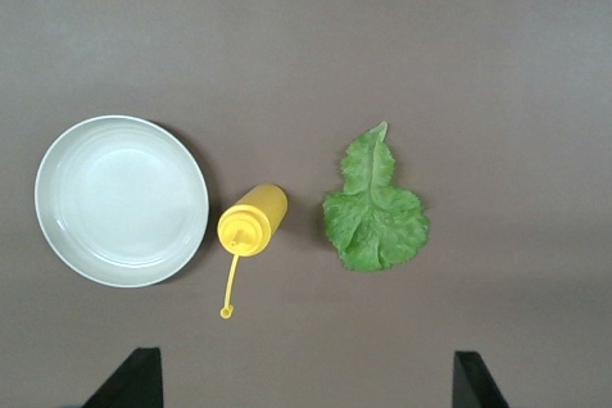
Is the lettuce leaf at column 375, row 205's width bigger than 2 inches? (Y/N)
Y
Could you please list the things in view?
Plate, yellow squeeze bottle, green leaf, gripper fingers.
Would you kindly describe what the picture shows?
A white plate, a yellow squeeze bottle and a green leaf are laid out in a row on a plain grey-brown surface, with two dark gripper fingers at the bottom edge.
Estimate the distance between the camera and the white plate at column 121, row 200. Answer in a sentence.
The white plate at column 121, row 200 sits 22.8 inches from the camera.
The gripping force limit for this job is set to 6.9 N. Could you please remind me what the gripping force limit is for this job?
The gripping force limit for this job is 6.9 N.
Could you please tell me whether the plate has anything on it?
The plate is empty.
